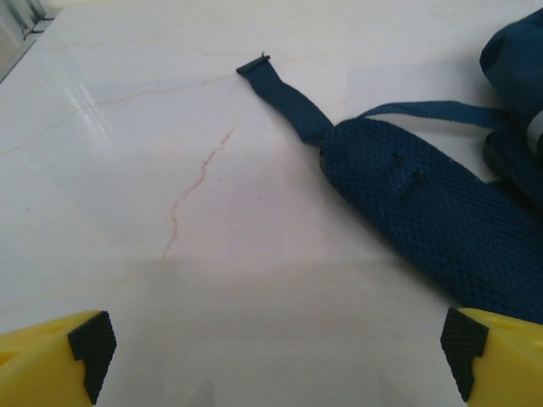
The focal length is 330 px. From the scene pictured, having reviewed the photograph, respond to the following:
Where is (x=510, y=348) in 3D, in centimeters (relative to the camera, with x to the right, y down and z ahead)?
(4.9, 3.0, 6.8)

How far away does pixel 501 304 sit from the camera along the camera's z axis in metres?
0.126

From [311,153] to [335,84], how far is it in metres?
0.072

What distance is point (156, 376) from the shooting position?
137 millimetres

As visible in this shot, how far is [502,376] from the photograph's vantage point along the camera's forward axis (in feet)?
0.233

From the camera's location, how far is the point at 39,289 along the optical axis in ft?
0.541

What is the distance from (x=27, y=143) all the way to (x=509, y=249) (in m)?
0.294

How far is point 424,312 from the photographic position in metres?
0.143

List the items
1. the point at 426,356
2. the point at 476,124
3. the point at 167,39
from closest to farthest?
the point at 426,356 → the point at 476,124 → the point at 167,39

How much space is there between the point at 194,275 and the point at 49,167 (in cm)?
13.5

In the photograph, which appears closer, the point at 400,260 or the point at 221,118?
the point at 400,260

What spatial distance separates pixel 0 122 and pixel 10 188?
0.079 m

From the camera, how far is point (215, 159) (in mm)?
208

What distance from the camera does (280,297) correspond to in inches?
5.99

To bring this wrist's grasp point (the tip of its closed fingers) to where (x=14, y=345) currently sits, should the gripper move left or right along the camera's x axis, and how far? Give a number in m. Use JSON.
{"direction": "left", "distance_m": 0.057}

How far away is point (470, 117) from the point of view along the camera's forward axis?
0.203m

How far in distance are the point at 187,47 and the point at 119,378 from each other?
0.262 m

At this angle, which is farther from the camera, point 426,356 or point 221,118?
point 221,118

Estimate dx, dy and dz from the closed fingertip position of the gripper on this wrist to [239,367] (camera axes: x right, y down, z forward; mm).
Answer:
(-15, 33, 43)

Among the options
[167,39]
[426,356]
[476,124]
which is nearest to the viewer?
[426,356]

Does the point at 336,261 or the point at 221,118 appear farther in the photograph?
the point at 221,118

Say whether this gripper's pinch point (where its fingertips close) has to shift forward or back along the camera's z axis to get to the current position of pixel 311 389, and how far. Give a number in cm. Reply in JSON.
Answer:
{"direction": "forward", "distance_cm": 3.6}

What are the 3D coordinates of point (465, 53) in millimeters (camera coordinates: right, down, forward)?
(147, -113, 251)

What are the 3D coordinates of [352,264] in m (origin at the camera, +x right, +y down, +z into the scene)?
(0.038, 0.029, 0.158)

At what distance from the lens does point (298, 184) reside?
0.190 m

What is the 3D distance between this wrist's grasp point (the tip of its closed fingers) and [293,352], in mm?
53

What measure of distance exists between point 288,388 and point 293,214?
0.082 meters
